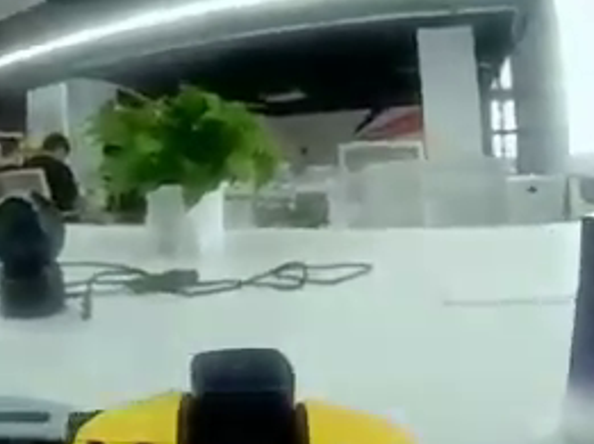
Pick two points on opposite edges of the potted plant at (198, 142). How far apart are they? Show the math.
Physical size ≈ 24.1 cm
Endpoints: (140, 194), (241, 105)
Size in pixels = √((241 - 140)² + (194 - 105)²) = 135 px
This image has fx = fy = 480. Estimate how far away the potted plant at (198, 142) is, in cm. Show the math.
Distance = focal length × physical size / size in pixels = 480 × 24.1 / 135 = 85.7 cm
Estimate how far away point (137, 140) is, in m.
0.818
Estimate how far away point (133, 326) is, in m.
0.456
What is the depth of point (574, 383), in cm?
19.7
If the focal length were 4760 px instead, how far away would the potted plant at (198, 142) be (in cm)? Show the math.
Distance = focal length × physical size / size in pixels = 4760 × 24.1 / 135 = 849.7 cm
